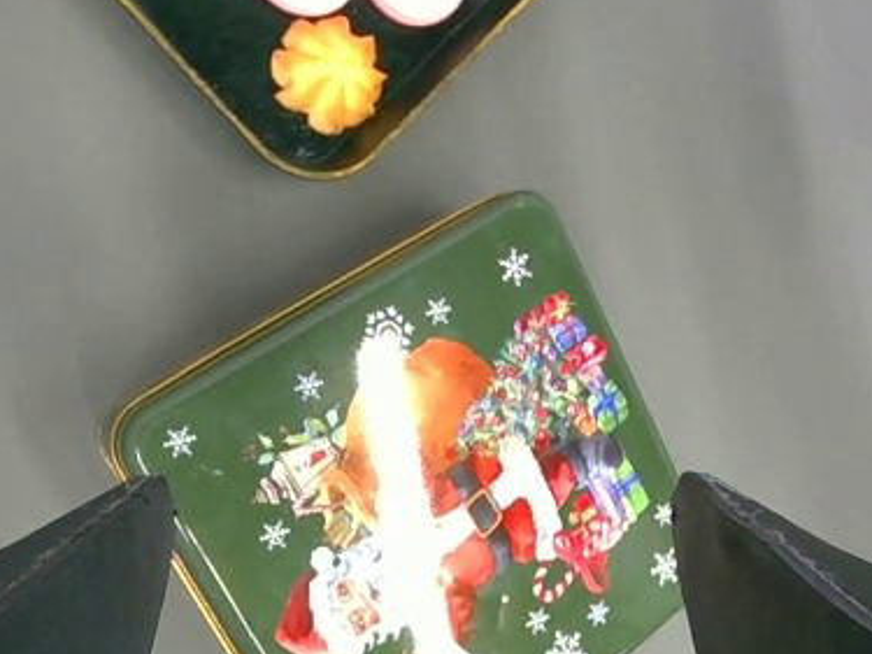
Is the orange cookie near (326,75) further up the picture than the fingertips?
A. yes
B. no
A
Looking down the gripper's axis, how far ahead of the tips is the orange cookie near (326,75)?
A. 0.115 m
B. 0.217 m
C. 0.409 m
B
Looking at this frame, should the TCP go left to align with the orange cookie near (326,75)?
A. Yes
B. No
A
